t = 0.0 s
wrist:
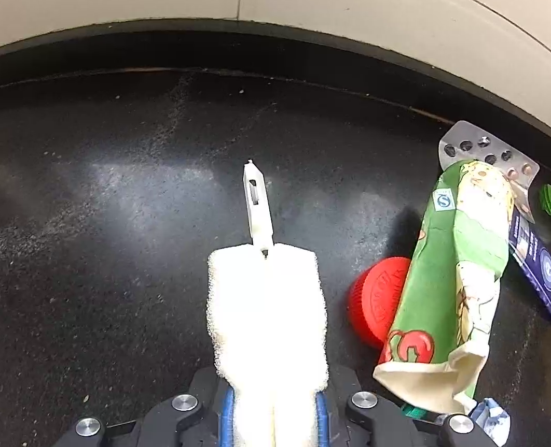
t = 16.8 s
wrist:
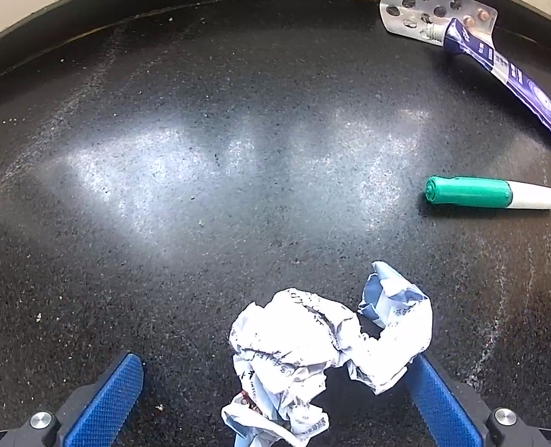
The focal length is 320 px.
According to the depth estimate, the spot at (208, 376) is 4.5 inches from the camera.
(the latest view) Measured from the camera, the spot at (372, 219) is 5.5 inches away.
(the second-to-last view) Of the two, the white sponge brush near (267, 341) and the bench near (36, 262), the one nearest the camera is the white sponge brush.
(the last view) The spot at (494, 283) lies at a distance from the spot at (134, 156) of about 7.6 inches.
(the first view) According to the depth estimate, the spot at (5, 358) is 5.2 inches from the camera.
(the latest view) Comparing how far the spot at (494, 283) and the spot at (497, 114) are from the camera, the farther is the spot at (497, 114).
